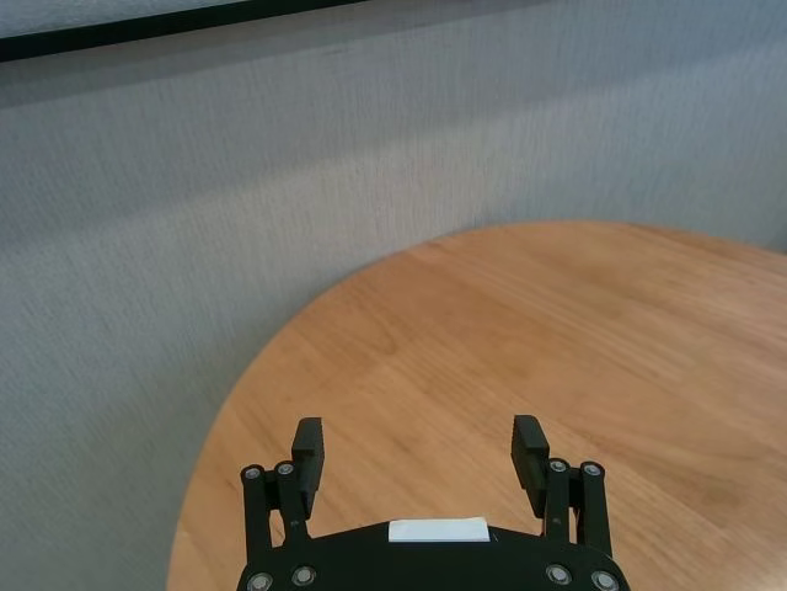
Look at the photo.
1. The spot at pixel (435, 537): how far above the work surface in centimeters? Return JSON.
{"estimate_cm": 18.1}
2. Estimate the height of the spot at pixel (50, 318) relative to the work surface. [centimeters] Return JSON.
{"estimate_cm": 5.7}
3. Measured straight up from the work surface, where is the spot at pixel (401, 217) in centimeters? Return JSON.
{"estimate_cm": 3.9}
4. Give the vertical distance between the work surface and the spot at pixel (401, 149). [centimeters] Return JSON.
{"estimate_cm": 11.1}
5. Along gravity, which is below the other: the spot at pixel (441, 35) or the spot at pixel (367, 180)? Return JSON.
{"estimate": "spot at pixel (367, 180)"}
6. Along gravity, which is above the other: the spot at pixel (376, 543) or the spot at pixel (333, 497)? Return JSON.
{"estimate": "spot at pixel (376, 543)"}
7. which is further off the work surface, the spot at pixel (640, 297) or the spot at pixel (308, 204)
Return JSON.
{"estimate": "spot at pixel (308, 204)"}
